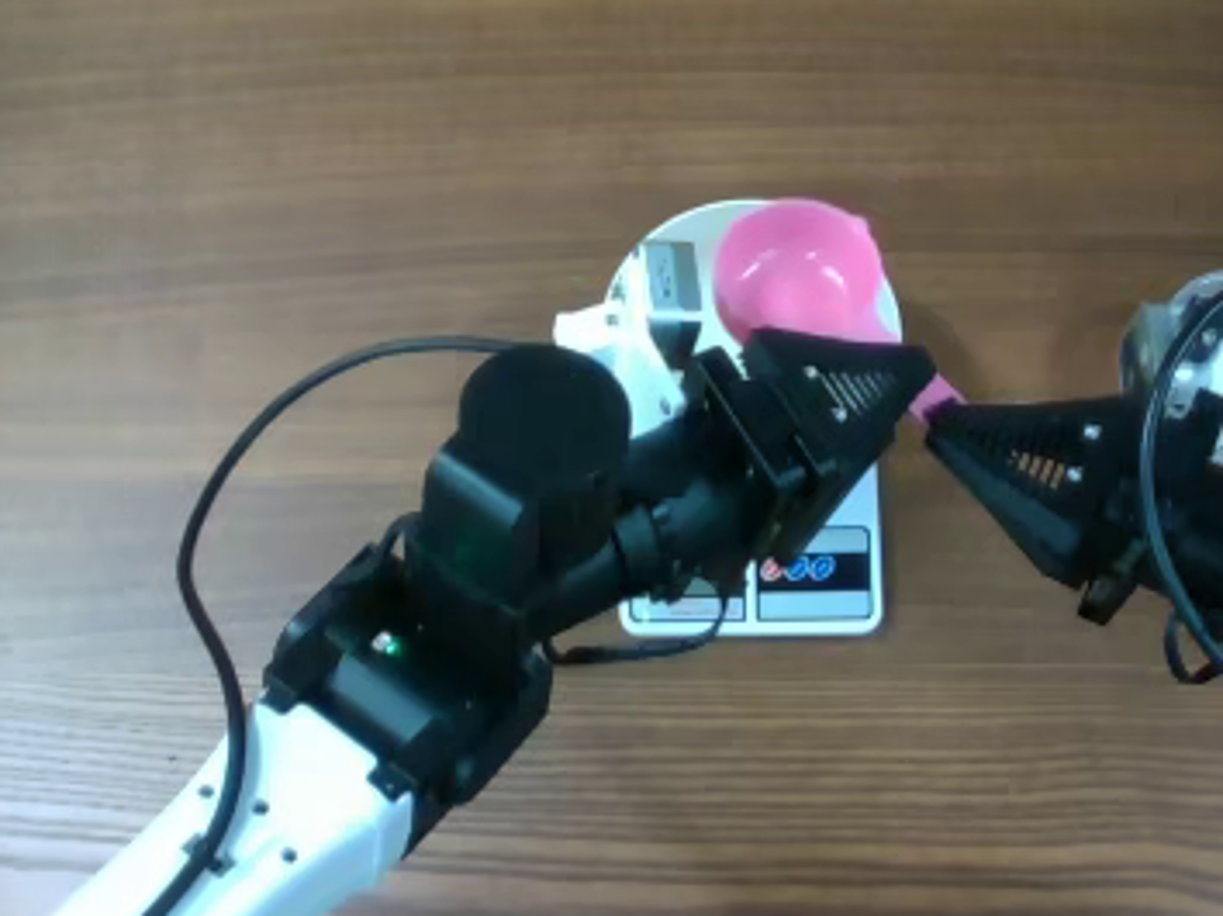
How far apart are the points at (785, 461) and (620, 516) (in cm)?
6.3
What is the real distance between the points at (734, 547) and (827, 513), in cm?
6.5
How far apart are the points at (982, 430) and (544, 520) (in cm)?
22.1
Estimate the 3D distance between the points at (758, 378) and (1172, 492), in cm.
16.1
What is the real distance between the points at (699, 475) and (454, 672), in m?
0.12
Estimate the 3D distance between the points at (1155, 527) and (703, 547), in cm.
16.8
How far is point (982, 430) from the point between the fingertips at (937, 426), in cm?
1.9
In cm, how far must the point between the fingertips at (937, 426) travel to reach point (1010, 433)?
3.0
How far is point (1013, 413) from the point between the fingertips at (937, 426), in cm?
3.1
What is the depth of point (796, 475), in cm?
57.1
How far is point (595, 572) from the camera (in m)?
0.57
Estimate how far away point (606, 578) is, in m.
0.57
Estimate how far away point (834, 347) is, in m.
0.61
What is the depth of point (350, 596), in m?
0.55
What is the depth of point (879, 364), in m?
0.62
